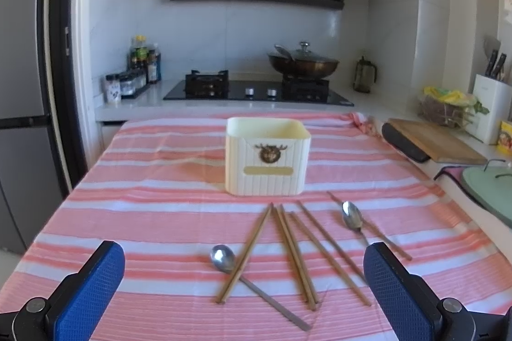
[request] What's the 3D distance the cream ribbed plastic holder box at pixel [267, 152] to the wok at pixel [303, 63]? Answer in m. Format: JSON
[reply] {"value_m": 0.697}
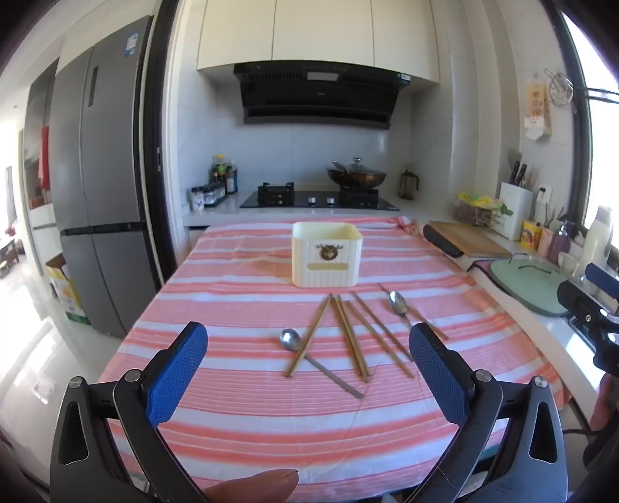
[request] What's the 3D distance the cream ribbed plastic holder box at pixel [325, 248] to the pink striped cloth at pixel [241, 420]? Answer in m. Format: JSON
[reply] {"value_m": 0.380}
